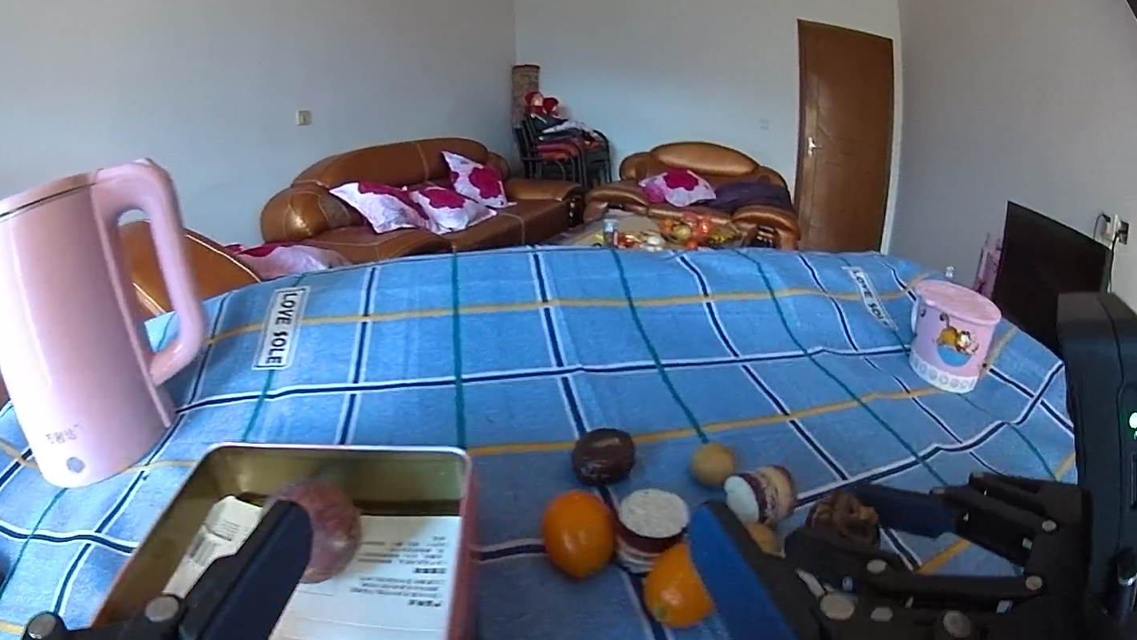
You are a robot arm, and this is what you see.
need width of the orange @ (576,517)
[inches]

~1.3 inches.

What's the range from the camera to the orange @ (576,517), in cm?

~21.0 centimetres.

